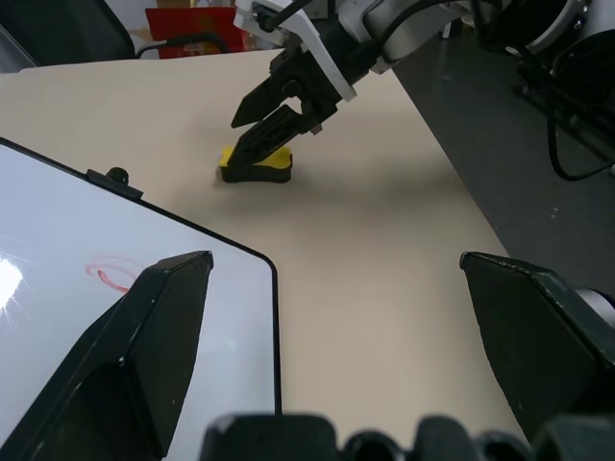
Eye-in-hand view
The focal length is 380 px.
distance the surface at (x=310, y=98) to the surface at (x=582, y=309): 9.9 in
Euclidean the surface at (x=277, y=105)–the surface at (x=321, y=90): 1.6 in
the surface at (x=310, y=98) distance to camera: 11.2 in
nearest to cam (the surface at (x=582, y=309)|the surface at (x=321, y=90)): the surface at (x=582, y=309)
